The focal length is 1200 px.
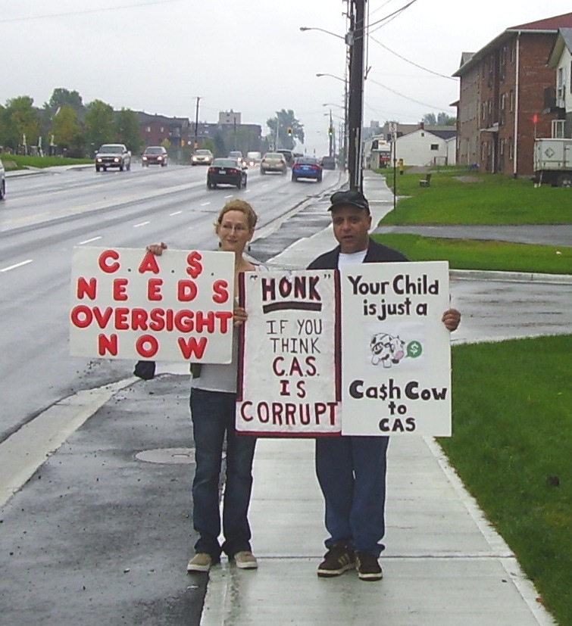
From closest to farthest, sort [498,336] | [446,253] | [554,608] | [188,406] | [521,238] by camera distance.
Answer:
1. [554,608]
2. [188,406]
3. [498,336]
4. [446,253]
5. [521,238]

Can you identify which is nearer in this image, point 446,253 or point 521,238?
point 446,253

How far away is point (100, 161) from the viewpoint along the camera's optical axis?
72.4 metres

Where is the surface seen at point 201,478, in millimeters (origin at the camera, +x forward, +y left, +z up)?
(5973, 418, -821)

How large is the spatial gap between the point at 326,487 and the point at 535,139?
198ft

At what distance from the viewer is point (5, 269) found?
21859 mm

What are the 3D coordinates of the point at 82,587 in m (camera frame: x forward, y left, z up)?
(5.73, 0.97, -1.31)

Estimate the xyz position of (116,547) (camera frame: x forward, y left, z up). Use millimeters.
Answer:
(6371, 900, -1245)

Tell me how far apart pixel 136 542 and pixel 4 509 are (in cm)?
110

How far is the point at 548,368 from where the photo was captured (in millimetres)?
11406

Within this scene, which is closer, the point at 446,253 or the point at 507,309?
the point at 507,309

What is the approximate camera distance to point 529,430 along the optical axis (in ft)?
28.3

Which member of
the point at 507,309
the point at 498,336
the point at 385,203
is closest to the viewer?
the point at 498,336

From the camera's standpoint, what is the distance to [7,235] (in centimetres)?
2925

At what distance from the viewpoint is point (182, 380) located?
12.0 m

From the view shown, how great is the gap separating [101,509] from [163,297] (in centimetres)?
181

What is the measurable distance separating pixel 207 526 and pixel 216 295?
3.82 ft

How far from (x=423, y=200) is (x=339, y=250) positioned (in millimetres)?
38775

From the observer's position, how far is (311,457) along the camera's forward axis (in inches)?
328

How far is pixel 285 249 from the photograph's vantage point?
27.7m

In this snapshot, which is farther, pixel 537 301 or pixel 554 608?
pixel 537 301

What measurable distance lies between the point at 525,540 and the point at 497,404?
337cm

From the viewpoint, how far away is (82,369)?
12.8 meters
